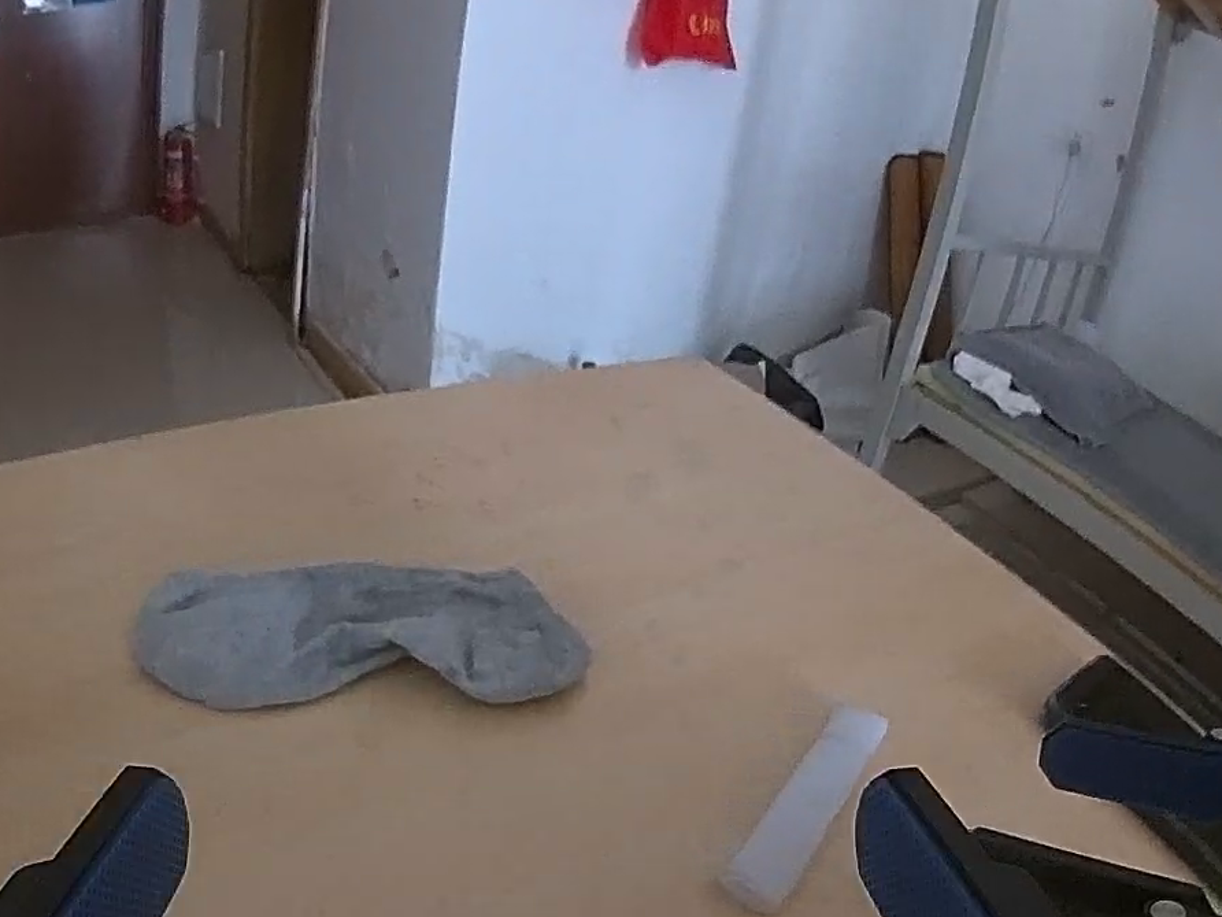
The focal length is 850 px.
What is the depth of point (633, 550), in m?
0.398
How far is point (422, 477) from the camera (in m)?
0.427
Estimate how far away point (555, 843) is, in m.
0.256
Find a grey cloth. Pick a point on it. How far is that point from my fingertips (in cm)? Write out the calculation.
Where the fingertips would meet: pixel (516, 754), depth ≈ 13.1 cm
Grey cloth: pixel (236, 642), depth ≈ 29.6 cm
Ahead = object depth − fingertip depth = 29.6 − 13.1 = 16.5 cm
Right of the fingertips ≈ -10.3 cm
Down from the fingertips ≈ 0.5 cm
Straight-line distance = √(ahead² + right² + down²) = √(16.5² + (-10.3)² + 0.5²) = 19.5 cm
